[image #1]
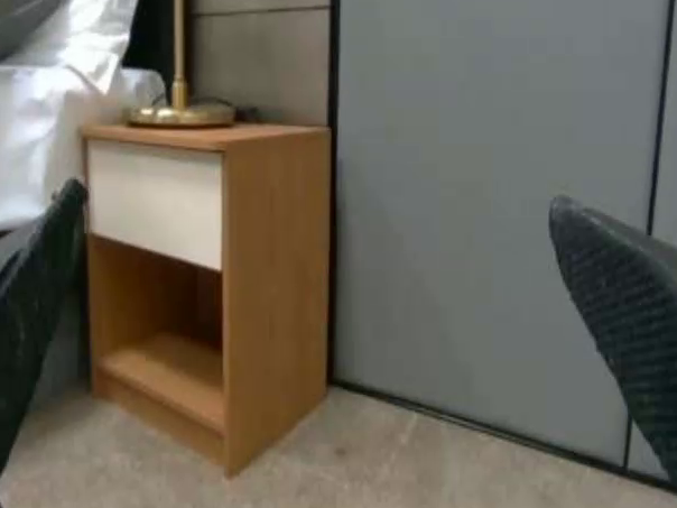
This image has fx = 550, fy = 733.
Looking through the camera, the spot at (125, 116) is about 105 centimetres away.
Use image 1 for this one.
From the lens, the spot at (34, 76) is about 90 centimetres away.
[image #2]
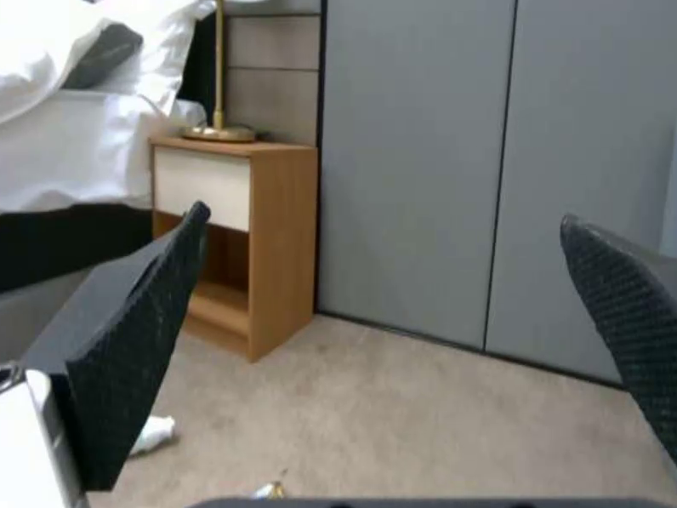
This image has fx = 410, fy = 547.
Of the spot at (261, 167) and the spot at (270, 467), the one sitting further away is the spot at (261, 167).
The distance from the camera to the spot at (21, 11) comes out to 92 centimetres.
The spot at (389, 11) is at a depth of 117 centimetres.
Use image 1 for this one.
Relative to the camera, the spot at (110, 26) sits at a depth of 107 centimetres.
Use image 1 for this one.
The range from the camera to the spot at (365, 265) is 112 centimetres.
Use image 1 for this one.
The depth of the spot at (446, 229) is 104 centimetres.
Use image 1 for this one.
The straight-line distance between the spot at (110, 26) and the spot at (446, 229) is 74 centimetres.
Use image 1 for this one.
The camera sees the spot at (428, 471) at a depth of 95 centimetres.
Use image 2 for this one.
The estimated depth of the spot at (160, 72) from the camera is 124 centimetres.
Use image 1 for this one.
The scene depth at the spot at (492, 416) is 106 centimetres.
